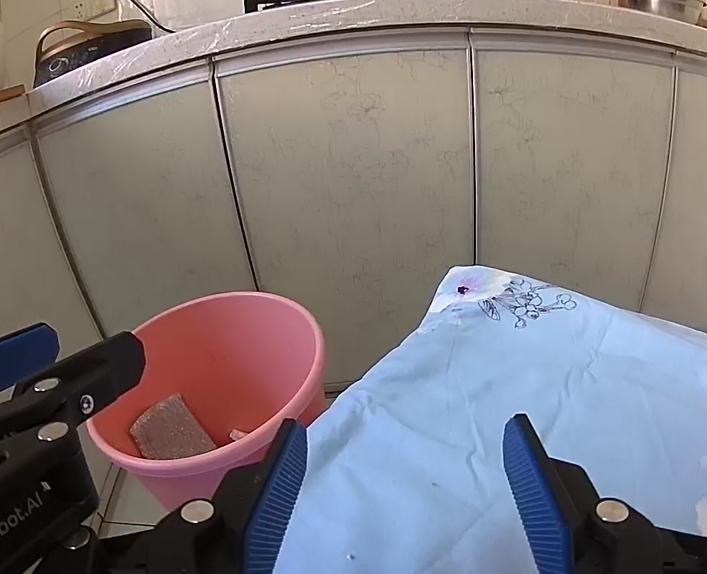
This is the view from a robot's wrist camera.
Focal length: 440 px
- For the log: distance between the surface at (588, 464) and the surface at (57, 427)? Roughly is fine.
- 27 cm.
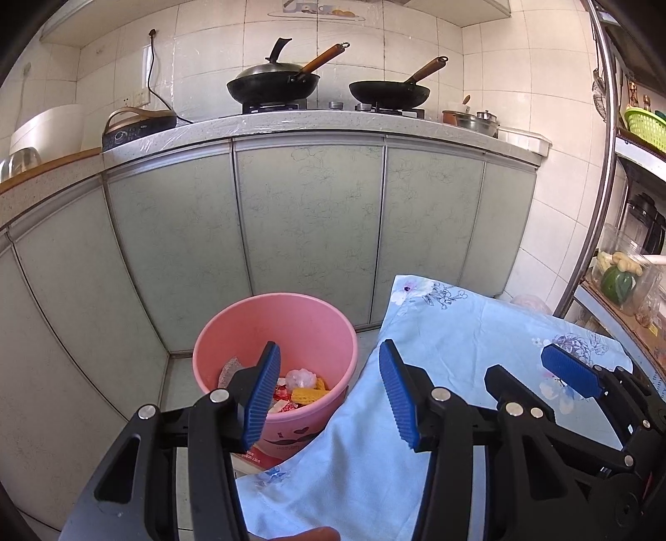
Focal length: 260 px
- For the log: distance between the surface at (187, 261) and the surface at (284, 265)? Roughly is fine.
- 29 cm.
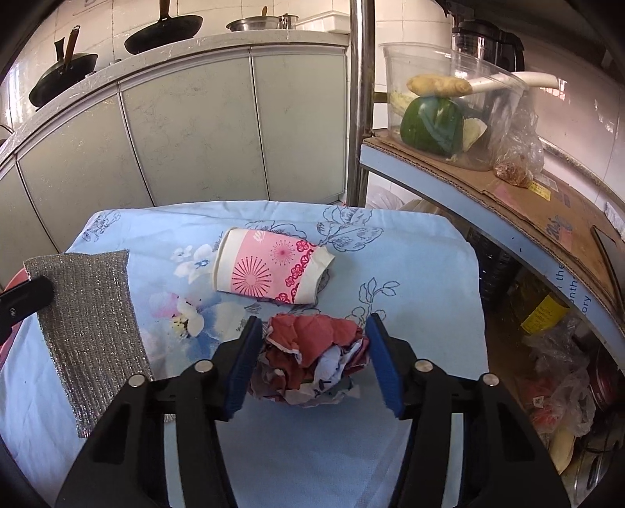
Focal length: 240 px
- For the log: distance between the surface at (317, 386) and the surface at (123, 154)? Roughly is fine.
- 73 cm.
